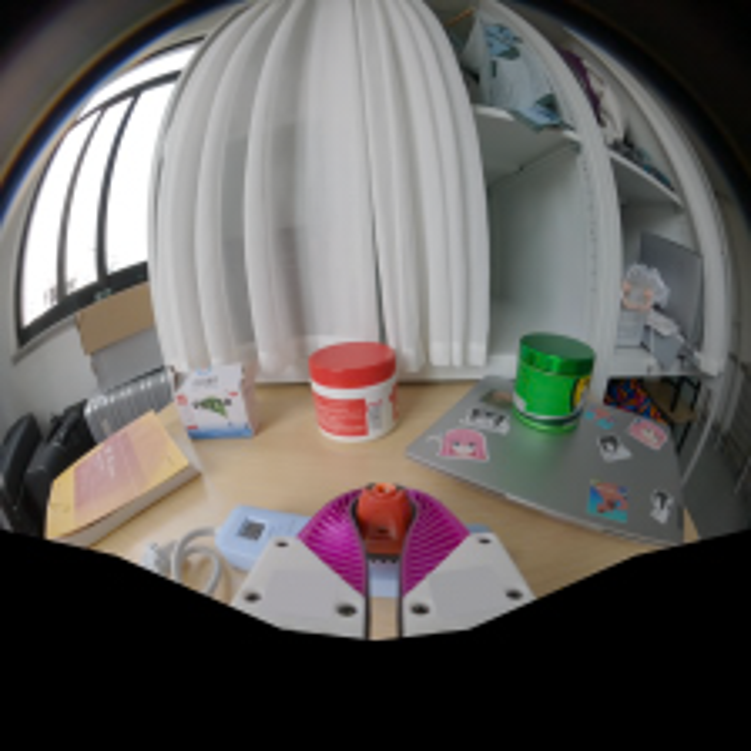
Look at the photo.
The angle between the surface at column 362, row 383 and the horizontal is 84°.
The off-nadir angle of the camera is 66°.
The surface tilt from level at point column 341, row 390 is 85°.
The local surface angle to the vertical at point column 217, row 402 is 7°.
